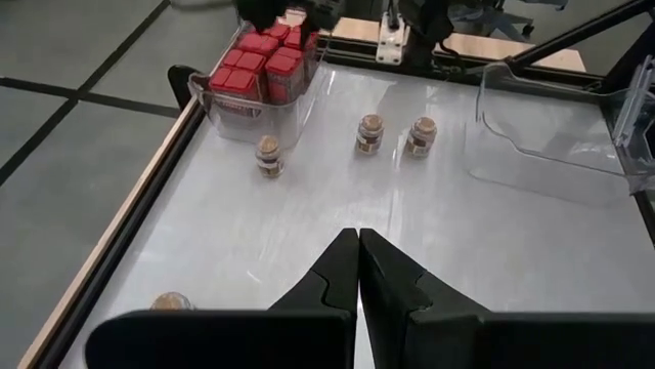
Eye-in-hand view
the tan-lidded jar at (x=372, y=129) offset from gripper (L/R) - 5 centimetres to the right
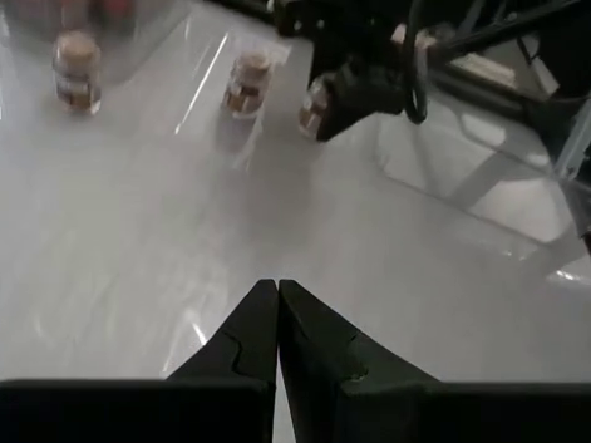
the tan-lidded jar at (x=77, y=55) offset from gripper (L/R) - 15 centimetres to the left
